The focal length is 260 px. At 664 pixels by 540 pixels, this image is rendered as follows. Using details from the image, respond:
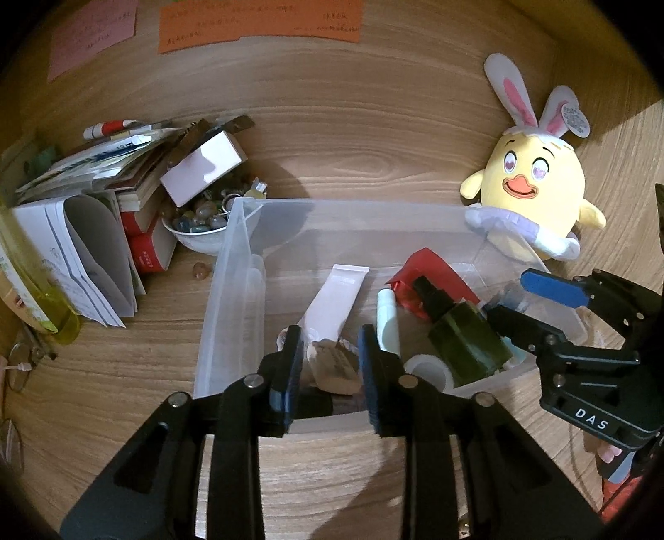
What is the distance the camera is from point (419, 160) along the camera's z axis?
0.988ft

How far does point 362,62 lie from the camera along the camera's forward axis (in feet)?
0.666

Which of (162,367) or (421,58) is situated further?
(421,58)

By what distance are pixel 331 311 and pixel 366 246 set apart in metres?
0.074

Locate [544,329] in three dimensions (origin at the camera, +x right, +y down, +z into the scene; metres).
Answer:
(0.115, 0.033, 0.100)

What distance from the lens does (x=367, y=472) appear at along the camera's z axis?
12.3 cm

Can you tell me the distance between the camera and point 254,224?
0.648ft

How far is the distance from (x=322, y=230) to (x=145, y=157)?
168 millimetres

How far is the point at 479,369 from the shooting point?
0.131 m

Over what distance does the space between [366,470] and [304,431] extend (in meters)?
0.086

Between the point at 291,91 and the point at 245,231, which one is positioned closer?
the point at 245,231

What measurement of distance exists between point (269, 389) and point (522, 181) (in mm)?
317

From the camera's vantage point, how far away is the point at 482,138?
11.18 inches

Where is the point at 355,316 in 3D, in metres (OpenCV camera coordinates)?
(0.020, 0.040, 0.210)

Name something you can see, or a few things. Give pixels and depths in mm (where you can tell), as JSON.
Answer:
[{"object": "white box", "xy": [203, 168], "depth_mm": 185}, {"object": "white tube", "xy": [332, 299], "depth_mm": 199}, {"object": "green bottle", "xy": [464, 337], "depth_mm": 143}, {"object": "clear plastic bin", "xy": [233, 266]}]

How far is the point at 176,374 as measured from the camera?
156mm

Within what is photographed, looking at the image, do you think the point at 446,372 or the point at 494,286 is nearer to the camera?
the point at 446,372

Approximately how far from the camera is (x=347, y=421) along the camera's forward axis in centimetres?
8.6
